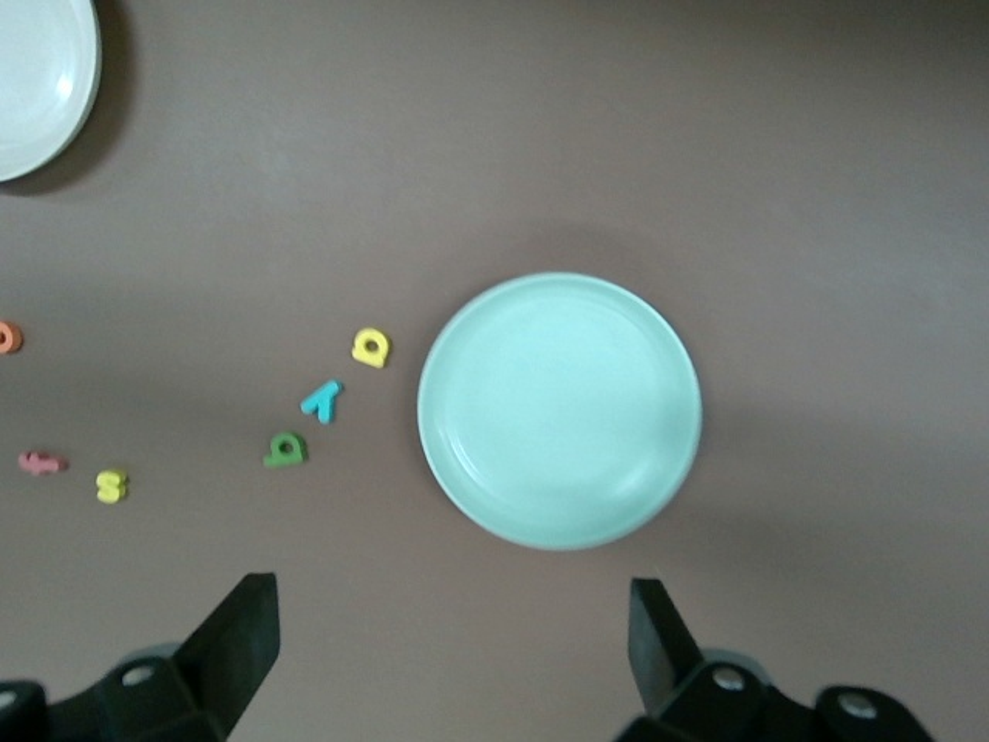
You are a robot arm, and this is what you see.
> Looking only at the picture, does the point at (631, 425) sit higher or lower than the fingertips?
In the picture, the point at (631, 425) appears higher than the fingertips.
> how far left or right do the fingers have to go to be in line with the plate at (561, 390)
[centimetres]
Something like 6.0 cm to the right.
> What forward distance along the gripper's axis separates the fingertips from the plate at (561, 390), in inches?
Close to 11.0 in.
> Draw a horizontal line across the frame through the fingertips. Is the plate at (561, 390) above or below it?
The plate at (561, 390) appears above the fingertips in the frame.
